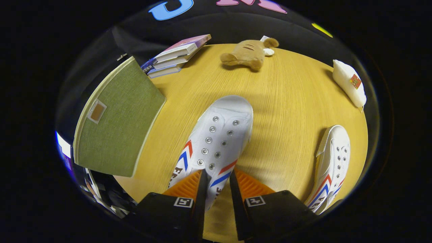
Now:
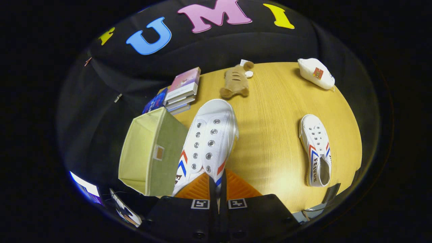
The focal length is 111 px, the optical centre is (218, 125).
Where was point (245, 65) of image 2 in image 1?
[266, 41]
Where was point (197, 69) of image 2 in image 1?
[208, 35]
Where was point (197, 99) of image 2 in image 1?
[191, 62]
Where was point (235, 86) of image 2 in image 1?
[244, 54]
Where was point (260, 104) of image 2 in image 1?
[272, 86]
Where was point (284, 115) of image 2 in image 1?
[304, 113]
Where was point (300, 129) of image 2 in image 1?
[323, 145]
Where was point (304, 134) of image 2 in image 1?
[328, 154]
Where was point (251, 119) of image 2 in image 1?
[252, 103]
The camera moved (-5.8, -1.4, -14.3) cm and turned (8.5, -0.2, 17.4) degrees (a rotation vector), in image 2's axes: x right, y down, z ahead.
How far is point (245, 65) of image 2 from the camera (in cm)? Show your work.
Same point in image 1: (266, 41)
Lens distortion: too large to triangulate
Depth by eye ≈ 44.5 cm
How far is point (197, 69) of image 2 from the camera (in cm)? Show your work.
Same point in image 1: (208, 35)
Lens distortion: too large to triangulate
Depth by eye ≈ 53.6 cm
